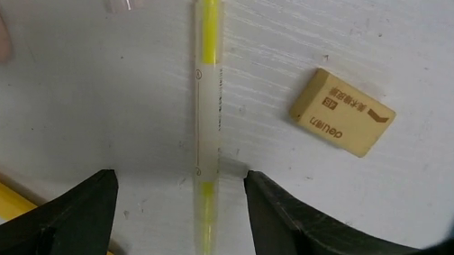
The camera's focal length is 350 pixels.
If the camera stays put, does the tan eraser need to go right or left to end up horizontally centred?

left

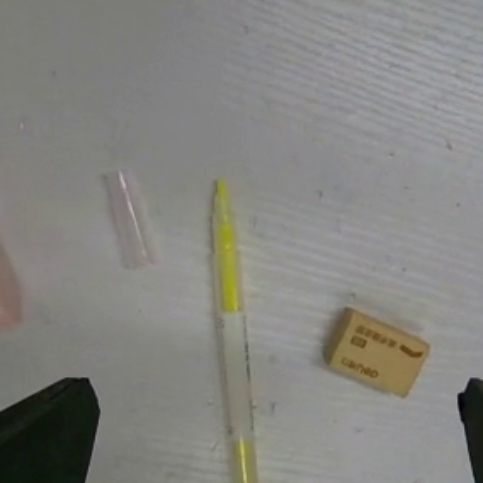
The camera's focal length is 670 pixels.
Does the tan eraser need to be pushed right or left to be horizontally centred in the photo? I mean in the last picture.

left

